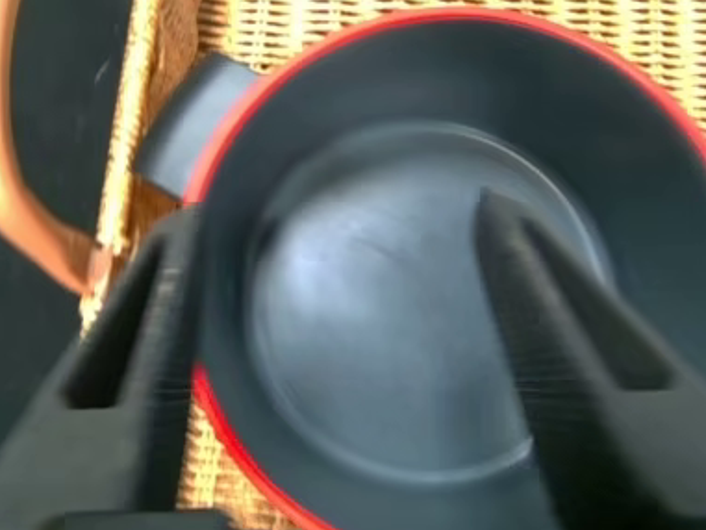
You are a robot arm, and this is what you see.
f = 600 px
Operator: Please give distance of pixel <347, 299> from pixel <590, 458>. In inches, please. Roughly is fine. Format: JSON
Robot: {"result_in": 4}
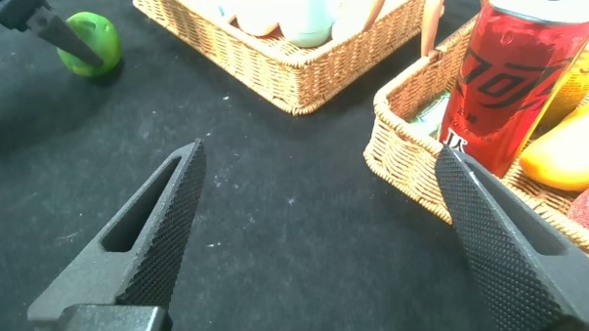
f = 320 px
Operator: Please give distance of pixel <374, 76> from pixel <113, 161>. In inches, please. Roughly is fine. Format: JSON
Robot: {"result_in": 12}
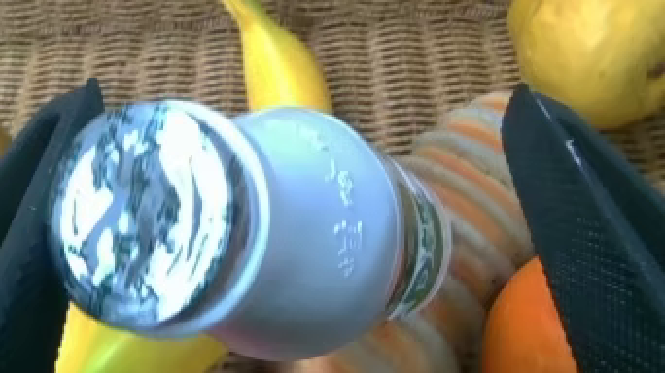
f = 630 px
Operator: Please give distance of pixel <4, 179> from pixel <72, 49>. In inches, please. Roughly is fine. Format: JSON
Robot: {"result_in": 10}
